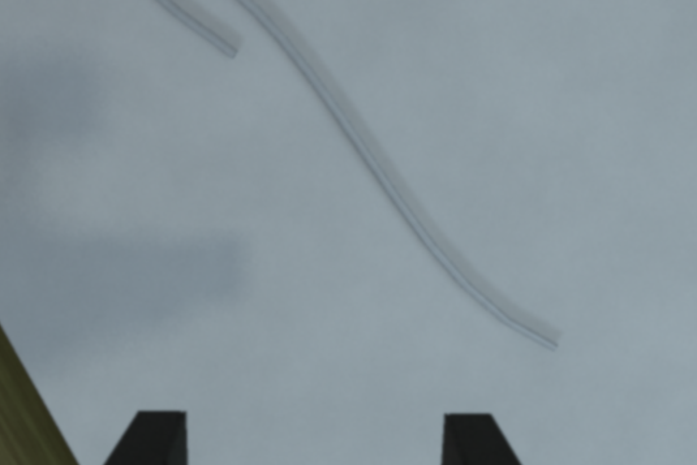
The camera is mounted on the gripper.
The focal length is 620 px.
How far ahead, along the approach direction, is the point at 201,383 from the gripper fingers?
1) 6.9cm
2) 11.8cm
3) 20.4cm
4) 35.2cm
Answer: 3
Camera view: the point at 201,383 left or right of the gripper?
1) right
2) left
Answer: 2
